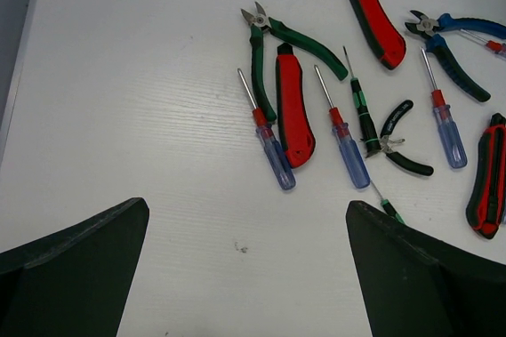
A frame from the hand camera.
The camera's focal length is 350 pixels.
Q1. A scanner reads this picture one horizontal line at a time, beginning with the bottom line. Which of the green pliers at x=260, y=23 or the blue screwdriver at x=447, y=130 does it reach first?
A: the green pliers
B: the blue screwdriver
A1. B

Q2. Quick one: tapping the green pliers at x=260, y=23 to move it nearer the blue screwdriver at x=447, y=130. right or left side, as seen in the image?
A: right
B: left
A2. B

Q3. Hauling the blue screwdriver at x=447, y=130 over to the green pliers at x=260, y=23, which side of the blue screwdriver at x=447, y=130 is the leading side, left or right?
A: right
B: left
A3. B

